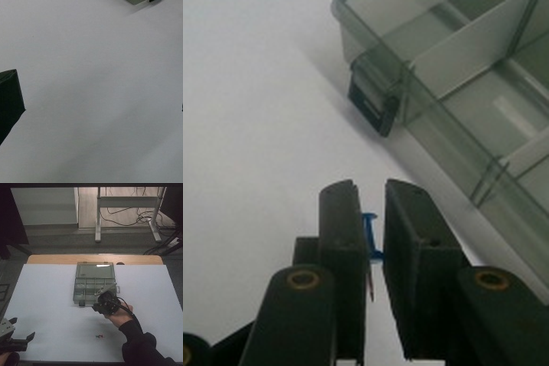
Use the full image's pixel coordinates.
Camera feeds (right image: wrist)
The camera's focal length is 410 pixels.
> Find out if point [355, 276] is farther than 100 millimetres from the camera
nope
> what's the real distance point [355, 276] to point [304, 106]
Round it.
about 13 centimetres
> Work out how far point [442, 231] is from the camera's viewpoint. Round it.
about 8 centimetres
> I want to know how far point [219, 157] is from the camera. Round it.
about 18 centimetres
